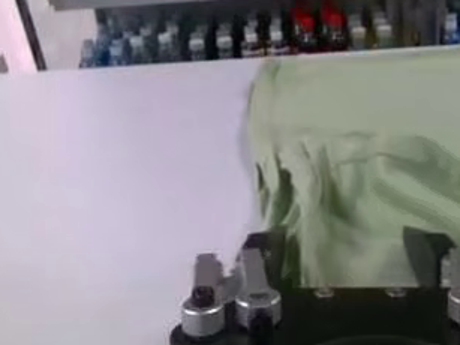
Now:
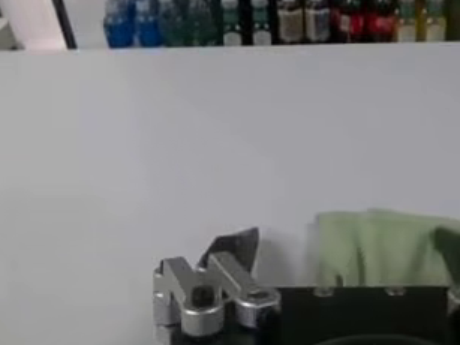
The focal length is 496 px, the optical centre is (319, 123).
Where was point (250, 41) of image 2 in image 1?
hidden
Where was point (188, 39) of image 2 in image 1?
hidden
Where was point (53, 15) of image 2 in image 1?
[30, 62]
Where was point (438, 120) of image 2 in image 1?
[348, 101]
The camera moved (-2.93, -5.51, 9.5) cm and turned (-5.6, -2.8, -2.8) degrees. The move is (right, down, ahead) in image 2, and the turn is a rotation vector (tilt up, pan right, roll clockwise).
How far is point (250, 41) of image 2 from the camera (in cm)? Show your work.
Same point in image 1: hidden, so can't triangulate
Estimated depth: about 127.0 cm
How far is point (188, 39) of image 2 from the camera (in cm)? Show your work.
Same point in image 1: hidden, so can't triangulate
Estimated depth: about 124.4 cm
